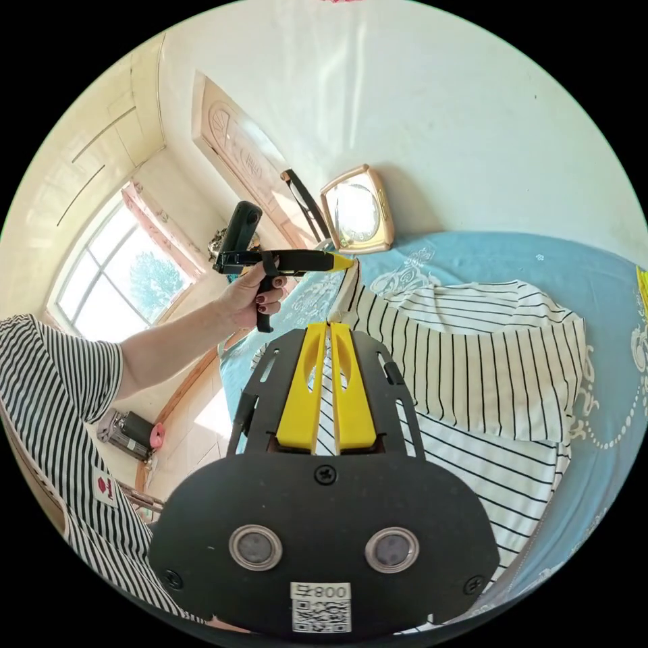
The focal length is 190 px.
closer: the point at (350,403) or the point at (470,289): The point at (350,403).
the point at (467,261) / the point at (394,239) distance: 50.5 cm.
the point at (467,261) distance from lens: 55.2 cm.
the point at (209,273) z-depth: 328.7 cm.
